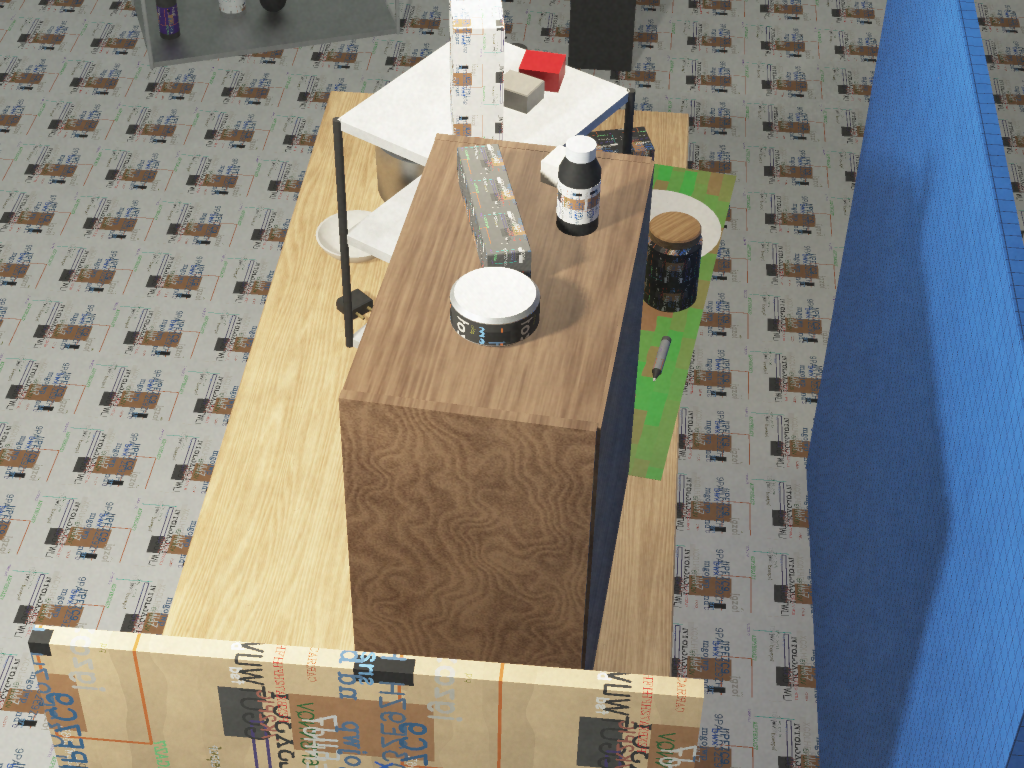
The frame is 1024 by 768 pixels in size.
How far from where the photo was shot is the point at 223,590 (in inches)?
80.99

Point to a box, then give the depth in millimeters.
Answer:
(492, 209), 1772 millimeters

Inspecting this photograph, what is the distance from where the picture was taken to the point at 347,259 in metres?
2.286

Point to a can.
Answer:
[494,306]

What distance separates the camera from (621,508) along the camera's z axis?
214.9cm

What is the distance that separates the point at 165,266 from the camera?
372.7cm

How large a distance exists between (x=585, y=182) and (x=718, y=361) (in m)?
1.802

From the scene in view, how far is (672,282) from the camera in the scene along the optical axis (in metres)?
2.406

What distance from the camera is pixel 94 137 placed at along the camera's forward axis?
4.080m

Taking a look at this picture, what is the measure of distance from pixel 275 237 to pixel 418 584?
7.033 feet

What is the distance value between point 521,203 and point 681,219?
1.955 ft

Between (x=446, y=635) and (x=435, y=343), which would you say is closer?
(x=435, y=343)

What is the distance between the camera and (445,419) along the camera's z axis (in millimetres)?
1614

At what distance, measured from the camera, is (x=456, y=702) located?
1.569m

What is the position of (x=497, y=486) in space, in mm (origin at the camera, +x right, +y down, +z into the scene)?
(-13, 95, 1658)

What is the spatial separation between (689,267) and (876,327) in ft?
1.047

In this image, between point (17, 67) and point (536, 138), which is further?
point (17, 67)

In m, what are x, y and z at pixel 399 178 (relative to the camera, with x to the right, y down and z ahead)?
(-0.161, -0.294, 2.569)

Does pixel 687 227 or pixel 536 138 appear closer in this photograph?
pixel 536 138
